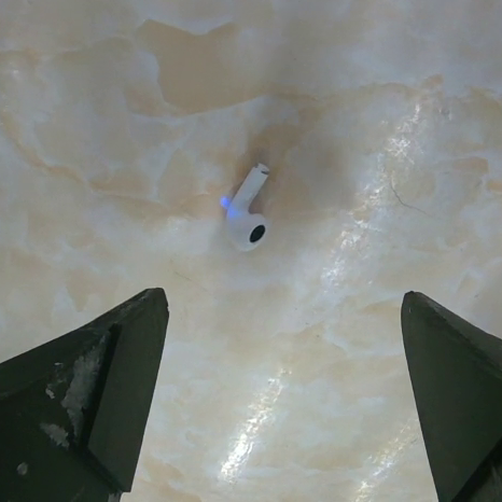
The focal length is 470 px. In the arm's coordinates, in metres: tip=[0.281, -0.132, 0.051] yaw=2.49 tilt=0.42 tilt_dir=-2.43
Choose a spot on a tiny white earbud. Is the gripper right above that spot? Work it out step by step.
Tiny white earbud: pixel (245, 224)
Spot straight below the gripper: (270, 247)
Gap right in the picture ≈ -0.010 m
Gap up in the picture ≈ 0.010 m
Picture right, in the arm's axes = (cos(yaw), sin(yaw)) = (cos(2.49), sin(2.49)) = (-0.795, 0.606)
Picture up, in the arm's axes = (-sin(yaw), cos(yaw)) = (-0.606, -0.795)
Move = gap right × picture right + gap up × picture up = -0.010 × (-0.795, 0.606) + 0.010 × (-0.606, -0.795) = (0.002, -0.014) m
Target = tip + move = (0.281, -0.132) + (0.002, -0.014) = (0.283, -0.146) m
Length of the move = √(0.002² + (-0.014)²) = 0.014 m
Lined up (within 0.02 m)? 0.014 < 0.02, so yes
